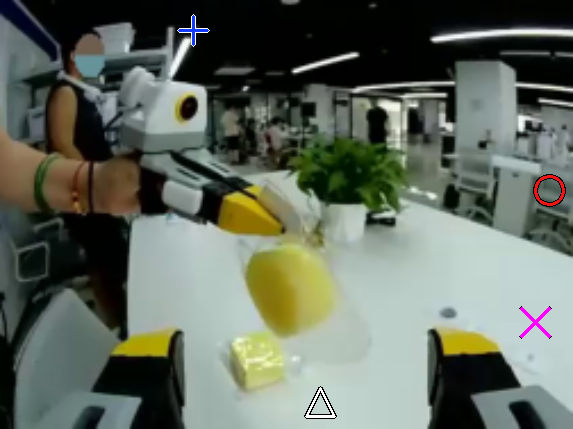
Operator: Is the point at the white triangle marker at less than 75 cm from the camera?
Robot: Yes.
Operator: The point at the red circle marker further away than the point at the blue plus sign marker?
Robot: No.
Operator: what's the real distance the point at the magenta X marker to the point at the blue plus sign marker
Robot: Roughly 472.6 cm.
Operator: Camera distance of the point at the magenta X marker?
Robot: Roughly 40.3 cm.
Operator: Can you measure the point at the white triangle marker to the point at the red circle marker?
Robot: Roughly 318.5 cm.
